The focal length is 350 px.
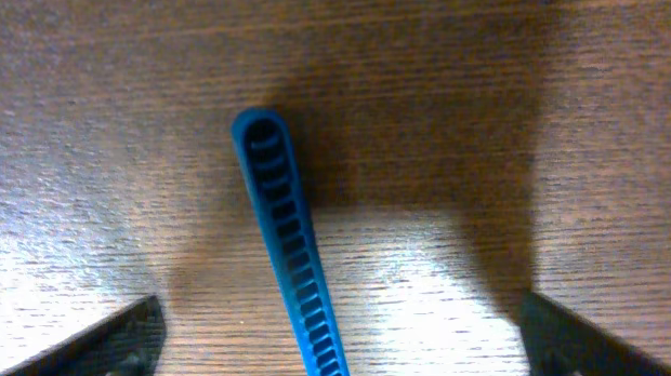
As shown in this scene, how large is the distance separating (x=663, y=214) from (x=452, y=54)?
0.218 feet

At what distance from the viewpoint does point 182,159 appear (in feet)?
0.27

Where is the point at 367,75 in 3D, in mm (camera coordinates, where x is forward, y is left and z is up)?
(74, -7, 24)

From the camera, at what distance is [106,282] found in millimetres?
96

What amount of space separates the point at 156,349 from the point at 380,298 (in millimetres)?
60

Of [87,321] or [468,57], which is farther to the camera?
[87,321]

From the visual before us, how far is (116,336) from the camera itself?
7.3 centimetres

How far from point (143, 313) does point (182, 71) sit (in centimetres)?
5.8

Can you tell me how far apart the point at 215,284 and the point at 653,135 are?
11.2 cm

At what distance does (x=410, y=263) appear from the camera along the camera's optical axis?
0.09 metres

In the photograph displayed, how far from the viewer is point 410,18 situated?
0.229ft

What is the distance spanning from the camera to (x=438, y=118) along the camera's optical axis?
77 millimetres

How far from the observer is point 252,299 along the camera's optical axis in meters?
0.10

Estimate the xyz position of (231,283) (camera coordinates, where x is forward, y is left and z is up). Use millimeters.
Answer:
(95, 28, -26)

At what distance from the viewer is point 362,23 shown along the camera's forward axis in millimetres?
70

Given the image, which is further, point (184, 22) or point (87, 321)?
point (87, 321)

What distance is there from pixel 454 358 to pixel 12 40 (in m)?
0.14

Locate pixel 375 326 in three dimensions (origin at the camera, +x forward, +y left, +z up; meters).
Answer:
(0.099, -0.011, -0.039)

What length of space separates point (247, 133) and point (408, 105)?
0.114 ft

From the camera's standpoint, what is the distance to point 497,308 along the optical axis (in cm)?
9.5
